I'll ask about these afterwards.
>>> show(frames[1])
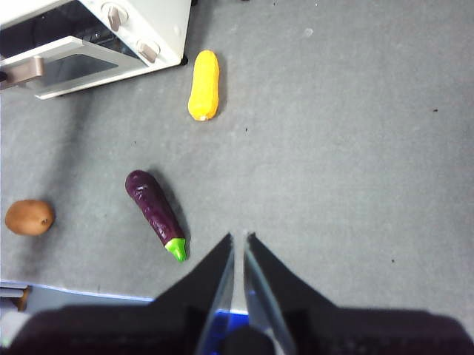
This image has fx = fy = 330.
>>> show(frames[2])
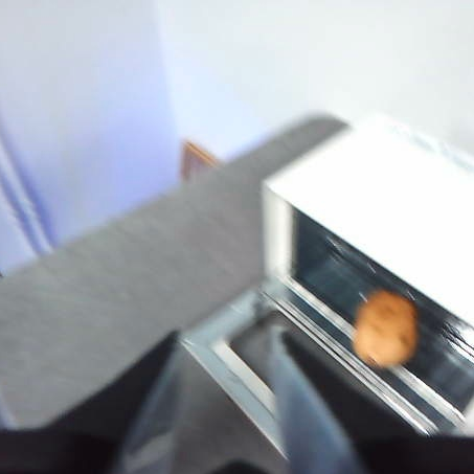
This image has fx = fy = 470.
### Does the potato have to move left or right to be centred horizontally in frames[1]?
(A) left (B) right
B

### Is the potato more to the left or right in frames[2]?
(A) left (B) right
B

